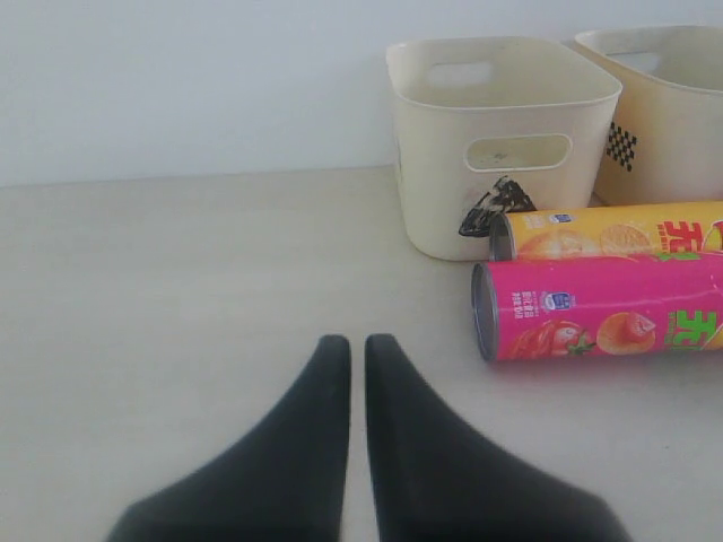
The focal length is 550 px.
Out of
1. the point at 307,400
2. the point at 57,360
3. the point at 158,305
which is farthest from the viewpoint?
the point at 158,305

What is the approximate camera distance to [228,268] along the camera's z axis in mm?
500

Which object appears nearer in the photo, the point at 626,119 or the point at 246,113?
the point at 626,119

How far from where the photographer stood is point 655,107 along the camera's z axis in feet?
1.42

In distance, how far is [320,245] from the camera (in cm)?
53.0

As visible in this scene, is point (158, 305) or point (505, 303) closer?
point (505, 303)

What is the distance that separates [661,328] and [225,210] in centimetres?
42.6

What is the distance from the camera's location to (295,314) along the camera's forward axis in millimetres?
439

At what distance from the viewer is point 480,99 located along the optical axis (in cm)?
64.5

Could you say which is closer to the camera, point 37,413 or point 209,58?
point 37,413

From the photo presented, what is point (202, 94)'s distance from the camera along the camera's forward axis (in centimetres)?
62.9

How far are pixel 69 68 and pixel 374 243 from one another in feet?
1.26

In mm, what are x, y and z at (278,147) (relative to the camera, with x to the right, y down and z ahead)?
(-97, -118, 669)

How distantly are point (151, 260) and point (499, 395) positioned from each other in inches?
13.11

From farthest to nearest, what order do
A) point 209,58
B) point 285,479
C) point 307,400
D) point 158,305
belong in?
1. point 209,58
2. point 158,305
3. point 307,400
4. point 285,479

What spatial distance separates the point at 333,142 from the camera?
2.198 feet

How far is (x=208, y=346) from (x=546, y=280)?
241 millimetres

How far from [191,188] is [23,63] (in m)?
0.21

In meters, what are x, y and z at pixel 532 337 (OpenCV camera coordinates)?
(0.107, 0.057, 0.346)

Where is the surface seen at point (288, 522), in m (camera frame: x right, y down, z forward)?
(-0.006, 0.025, 0.051)

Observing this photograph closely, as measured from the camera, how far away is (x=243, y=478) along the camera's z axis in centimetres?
6.4

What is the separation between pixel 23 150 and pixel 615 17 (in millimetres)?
682

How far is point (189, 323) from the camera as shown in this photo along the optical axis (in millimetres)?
433
